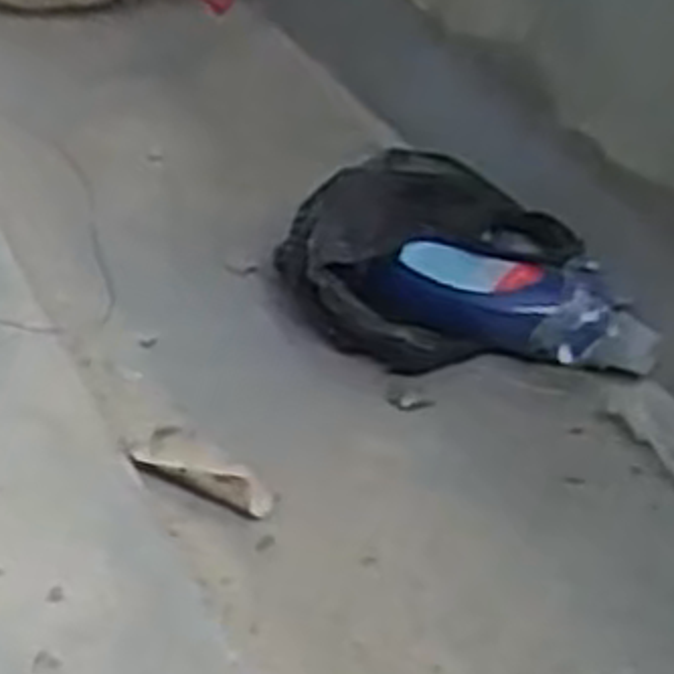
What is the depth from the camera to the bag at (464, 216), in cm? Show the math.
Edge pixels: (488, 180), (331, 343)
Actual size parallel to the image plane ≈ 16.7 cm
Size in the image = √((488 - 331)² + (343 - 180)²) = 226 px
Focal length ≈ 1450 px
Distance from the camera = focal length × actual size / size in the image = 1450 × 16.7 / 226 = 107.1 cm
